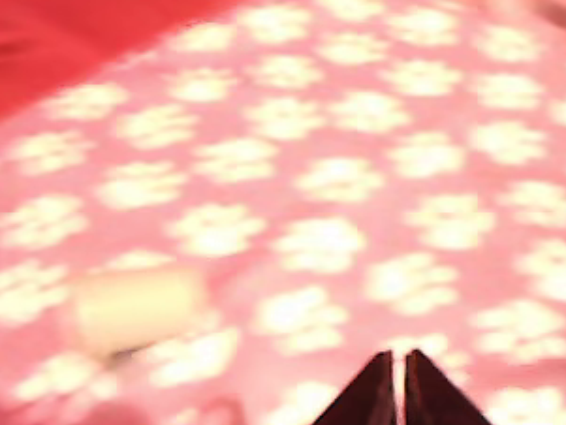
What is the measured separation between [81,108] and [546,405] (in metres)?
0.258

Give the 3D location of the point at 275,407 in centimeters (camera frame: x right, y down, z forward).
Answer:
(-0.2, 6.6, 29.1)

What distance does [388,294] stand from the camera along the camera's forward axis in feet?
1.075

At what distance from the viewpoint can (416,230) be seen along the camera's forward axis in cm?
35.2

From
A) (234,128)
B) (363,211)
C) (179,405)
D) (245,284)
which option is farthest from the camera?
(234,128)

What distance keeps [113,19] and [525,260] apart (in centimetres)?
27.4

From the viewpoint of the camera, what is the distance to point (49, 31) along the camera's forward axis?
1.569ft

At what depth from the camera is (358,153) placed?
38.9cm

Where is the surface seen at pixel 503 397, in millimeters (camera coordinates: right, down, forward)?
(75, 63, 285)

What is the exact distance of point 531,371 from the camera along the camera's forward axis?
11.59 inches

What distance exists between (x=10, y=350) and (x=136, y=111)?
14.3 cm

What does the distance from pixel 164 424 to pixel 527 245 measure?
16.0 centimetres

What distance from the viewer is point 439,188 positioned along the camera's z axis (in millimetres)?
369

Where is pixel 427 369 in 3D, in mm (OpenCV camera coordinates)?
(20, 22, 119)

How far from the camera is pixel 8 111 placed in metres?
0.426

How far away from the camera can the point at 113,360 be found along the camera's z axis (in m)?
0.311

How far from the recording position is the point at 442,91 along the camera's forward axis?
1.380 feet

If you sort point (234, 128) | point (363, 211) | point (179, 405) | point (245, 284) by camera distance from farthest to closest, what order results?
point (234, 128)
point (363, 211)
point (245, 284)
point (179, 405)

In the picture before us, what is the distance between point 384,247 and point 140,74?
0.170m

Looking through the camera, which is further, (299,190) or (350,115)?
(350,115)

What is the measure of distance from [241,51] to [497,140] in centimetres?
14.5

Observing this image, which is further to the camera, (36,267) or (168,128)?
(168,128)

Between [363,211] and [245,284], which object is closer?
[245,284]
